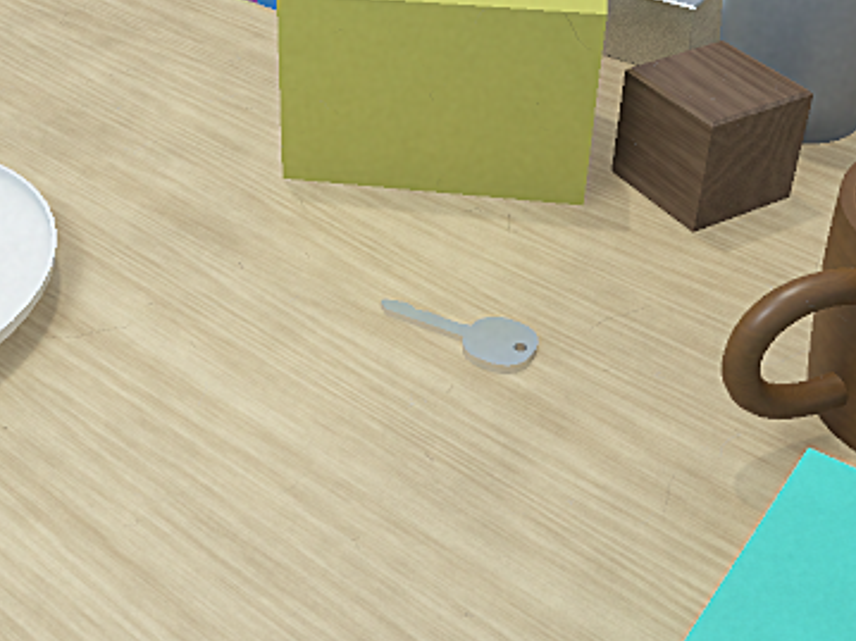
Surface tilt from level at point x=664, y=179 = 90 deg
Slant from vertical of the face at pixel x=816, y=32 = 4 deg
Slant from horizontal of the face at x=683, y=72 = 0 deg
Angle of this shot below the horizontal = 39 deg
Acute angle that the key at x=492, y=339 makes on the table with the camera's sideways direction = 27 deg
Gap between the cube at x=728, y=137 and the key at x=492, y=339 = 8.3cm
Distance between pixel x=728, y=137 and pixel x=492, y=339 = 11.0cm
